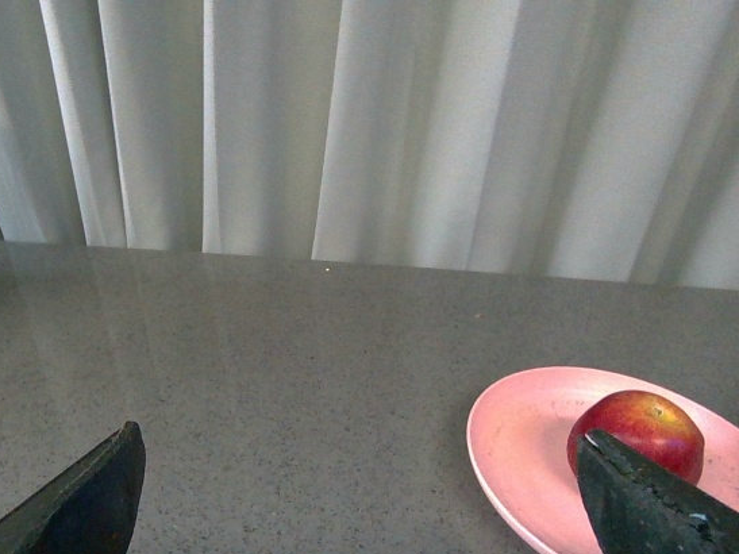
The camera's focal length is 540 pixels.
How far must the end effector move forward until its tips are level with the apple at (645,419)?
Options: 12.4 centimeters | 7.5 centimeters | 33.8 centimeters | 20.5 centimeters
20.5 centimeters
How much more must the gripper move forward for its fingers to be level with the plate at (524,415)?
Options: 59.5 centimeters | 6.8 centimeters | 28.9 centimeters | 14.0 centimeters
28.9 centimeters
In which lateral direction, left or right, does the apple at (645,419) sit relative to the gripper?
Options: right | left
right
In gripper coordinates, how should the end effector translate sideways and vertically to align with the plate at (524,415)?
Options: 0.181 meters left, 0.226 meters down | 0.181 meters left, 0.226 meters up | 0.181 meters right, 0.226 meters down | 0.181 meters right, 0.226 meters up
0.181 meters right, 0.226 meters down
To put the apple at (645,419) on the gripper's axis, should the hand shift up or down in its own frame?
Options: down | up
down
